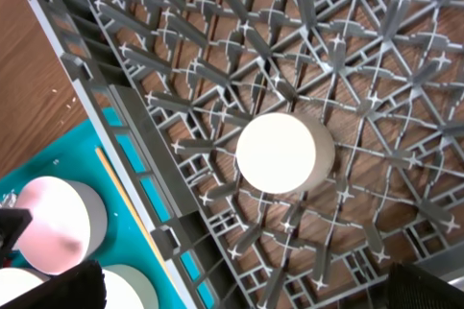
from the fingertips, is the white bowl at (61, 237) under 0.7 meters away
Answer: Yes
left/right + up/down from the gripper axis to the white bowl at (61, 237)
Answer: Left by 0.226 meters / down by 0.167 meters
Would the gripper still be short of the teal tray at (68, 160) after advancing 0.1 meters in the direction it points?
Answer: Yes
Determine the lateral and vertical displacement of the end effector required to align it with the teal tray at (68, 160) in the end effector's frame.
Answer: Left by 0.244 meters / down by 0.100 meters
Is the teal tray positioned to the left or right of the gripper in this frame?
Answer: Left
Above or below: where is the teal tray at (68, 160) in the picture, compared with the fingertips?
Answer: Above
